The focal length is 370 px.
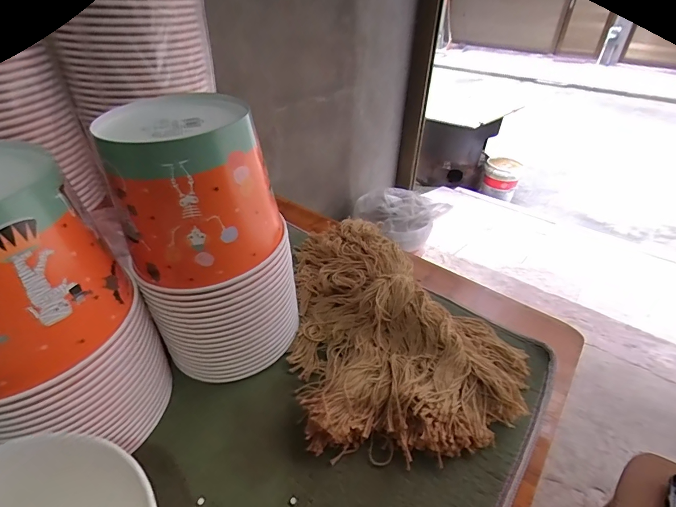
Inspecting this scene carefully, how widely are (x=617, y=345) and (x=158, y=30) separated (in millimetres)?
1700

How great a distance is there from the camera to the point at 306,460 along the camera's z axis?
365 millimetres

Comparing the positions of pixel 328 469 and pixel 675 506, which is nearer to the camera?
pixel 328 469

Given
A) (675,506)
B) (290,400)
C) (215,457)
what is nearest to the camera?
(215,457)

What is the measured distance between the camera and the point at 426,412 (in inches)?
14.70

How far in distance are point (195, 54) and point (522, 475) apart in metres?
0.588

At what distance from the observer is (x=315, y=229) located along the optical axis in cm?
70.2

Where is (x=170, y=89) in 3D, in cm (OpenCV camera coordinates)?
(-19.5, -19.2, 43.5)

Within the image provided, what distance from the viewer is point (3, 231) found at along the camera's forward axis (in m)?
0.229

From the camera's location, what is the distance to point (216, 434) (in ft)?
1.261

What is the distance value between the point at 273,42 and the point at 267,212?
0.747 meters

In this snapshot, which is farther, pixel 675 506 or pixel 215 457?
pixel 675 506

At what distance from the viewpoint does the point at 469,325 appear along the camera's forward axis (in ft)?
1.627

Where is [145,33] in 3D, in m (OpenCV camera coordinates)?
(-0.203, -0.232, 0.393)

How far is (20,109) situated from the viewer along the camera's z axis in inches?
14.82

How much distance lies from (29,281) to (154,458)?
8.36 inches

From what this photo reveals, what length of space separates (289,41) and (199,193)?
0.822 meters

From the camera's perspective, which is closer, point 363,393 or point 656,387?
point 363,393

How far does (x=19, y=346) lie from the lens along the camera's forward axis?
256mm

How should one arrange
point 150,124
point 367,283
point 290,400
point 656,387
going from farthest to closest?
point 656,387
point 367,283
point 290,400
point 150,124

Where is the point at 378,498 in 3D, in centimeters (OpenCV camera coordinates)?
(3.7, 22.5, 34.3)

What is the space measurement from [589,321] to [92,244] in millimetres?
1712

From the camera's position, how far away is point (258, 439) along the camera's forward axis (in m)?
0.383
